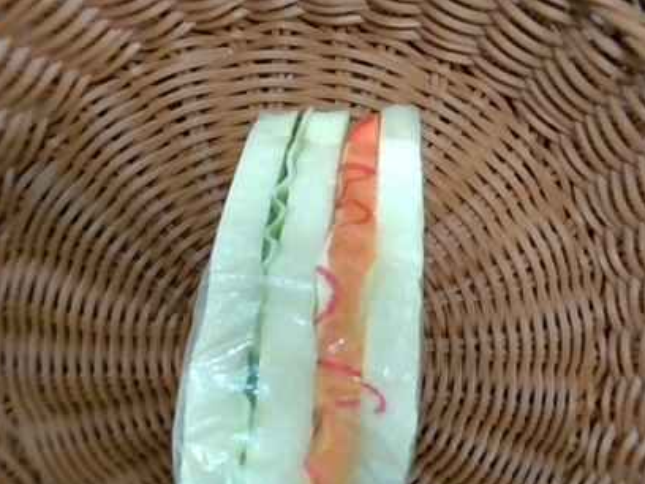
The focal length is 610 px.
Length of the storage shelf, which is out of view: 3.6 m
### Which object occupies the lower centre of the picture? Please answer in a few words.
A sandwich in clear wrapping

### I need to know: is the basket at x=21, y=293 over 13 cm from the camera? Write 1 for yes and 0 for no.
1

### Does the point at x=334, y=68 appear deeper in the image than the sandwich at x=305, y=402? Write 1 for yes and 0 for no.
1

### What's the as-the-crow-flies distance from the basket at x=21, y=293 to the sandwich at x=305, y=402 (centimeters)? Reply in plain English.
Looks like 14 cm.

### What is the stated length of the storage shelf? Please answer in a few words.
3.6 m

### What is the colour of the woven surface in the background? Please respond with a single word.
Brown

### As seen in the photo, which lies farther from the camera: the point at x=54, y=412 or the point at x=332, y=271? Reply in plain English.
The point at x=54, y=412, I'd say.

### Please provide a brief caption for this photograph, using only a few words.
Wrapped toy sandwich in a wicker basket

